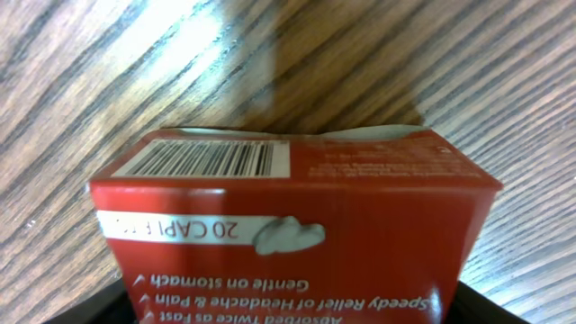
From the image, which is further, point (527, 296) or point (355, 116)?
point (527, 296)

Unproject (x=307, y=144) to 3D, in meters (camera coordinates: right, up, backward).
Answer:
(0.005, 0.004, -0.067)

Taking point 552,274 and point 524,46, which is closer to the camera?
point 524,46

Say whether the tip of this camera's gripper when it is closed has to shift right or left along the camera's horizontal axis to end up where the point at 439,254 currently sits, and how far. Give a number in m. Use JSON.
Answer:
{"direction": "right", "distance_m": 0.029}

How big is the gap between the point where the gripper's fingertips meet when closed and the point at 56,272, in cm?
7.9

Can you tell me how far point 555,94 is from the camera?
2.87 inches

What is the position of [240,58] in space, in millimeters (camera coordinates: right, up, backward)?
(-10, 24, -68)

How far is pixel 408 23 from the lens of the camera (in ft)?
0.214

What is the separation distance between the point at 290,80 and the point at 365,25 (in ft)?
0.068

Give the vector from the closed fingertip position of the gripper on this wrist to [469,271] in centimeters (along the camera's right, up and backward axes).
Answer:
(6.5, -0.4, -0.7)

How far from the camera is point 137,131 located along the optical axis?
0.076m

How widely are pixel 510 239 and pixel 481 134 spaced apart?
0.043 meters

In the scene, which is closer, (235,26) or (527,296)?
(235,26)

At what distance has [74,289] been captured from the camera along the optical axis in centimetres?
10.4

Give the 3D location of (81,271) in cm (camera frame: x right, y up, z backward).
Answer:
(-7.0, -3.8, -10.0)

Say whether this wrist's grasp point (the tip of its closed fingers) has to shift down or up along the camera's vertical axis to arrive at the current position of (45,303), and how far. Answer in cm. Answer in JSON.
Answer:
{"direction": "down", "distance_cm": 1.8}

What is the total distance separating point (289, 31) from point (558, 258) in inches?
4.61

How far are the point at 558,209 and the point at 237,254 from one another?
0.329 ft

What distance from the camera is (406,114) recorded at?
0.246 feet

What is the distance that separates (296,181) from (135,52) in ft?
0.163

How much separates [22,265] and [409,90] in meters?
0.133

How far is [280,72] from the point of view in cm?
7.0

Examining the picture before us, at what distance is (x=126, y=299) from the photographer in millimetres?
66

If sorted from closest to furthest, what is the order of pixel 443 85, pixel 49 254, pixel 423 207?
pixel 423 207, pixel 443 85, pixel 49 254

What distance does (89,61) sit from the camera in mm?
68

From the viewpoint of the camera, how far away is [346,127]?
7.7 cm

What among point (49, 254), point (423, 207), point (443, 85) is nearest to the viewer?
point (423, 207)
